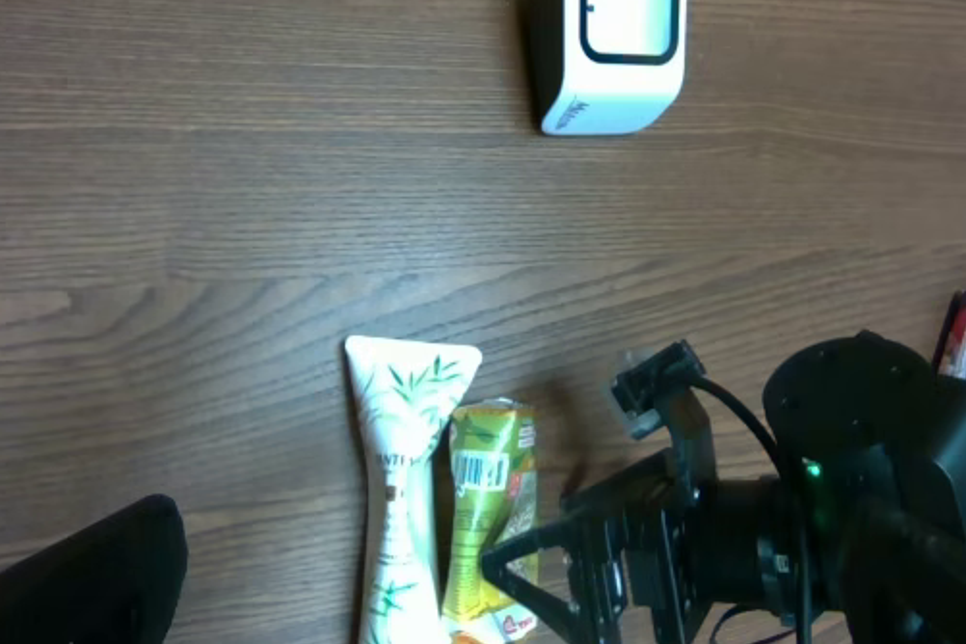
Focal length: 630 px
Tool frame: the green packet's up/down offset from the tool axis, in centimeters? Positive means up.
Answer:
-22.9
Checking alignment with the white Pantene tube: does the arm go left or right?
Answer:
left
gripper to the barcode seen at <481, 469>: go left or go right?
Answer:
left
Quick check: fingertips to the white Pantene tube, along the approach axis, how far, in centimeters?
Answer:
23.7
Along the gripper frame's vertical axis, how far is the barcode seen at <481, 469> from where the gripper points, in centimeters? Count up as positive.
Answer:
-15.4
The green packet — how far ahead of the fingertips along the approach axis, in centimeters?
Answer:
15.8
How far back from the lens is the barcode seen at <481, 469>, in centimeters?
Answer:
33.8
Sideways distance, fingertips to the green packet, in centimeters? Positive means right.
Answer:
-0.8
